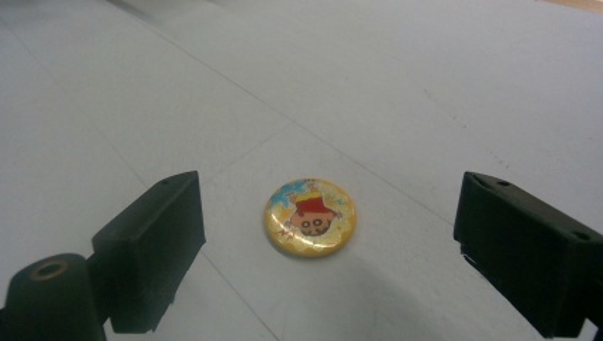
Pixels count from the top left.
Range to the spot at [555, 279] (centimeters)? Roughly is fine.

Approx. 6 centimeters

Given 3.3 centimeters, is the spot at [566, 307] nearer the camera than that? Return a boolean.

False

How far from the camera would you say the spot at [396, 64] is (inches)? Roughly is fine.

Approx. 9 inches

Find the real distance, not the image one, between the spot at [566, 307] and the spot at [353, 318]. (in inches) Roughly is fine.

Approx. 3 inches

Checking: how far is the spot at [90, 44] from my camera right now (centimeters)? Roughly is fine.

Approx. 27 centimeters

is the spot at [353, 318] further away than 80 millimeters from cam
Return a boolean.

True

